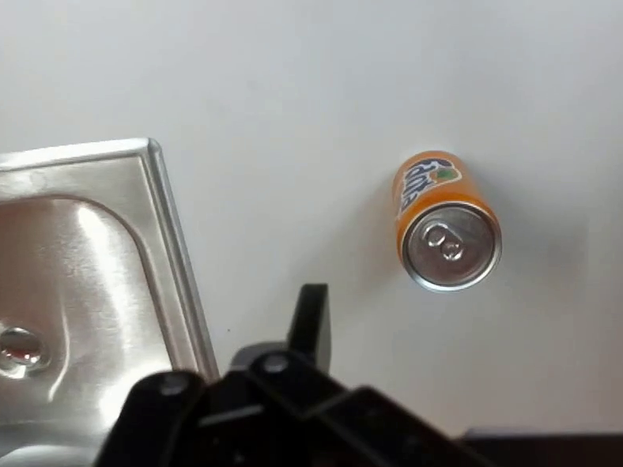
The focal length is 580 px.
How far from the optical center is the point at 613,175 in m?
0.378

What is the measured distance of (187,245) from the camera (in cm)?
43.4

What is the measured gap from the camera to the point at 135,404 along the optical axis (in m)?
0.105

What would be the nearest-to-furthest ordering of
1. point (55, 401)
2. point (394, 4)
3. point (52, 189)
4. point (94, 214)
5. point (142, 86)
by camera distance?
1. point (394, 4)
2. point (142, 86)
3. point (52, 189)
4. point (94, 214)
5. point (55, 401)

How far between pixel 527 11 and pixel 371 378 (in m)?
0.293

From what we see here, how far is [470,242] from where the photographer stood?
0.982ft

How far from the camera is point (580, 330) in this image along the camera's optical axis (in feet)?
1.399

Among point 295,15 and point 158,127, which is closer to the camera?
point 295,15

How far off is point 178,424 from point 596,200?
0.368 m

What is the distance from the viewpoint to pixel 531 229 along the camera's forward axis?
40.0 cm

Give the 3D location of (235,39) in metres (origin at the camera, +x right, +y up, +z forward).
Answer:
(-0.047, 0.122, 0.374)

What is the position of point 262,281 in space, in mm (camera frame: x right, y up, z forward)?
(-36, -36, 439)

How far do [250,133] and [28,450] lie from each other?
44.8 centimetres

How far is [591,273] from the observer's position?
0.407 meters

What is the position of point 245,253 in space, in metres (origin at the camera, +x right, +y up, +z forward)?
(-0.047, -0.015, 0.432)

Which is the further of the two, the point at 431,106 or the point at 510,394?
the point at 510,394

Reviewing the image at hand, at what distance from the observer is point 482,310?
42.9 cm

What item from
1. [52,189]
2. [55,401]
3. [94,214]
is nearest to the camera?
[52,189]

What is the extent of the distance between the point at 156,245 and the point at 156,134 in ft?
0.266

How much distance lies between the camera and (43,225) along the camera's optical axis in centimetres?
52.5

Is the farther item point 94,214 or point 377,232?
point 94,214

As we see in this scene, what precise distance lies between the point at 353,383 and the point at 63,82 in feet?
0.990

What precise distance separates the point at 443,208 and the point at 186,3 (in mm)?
207
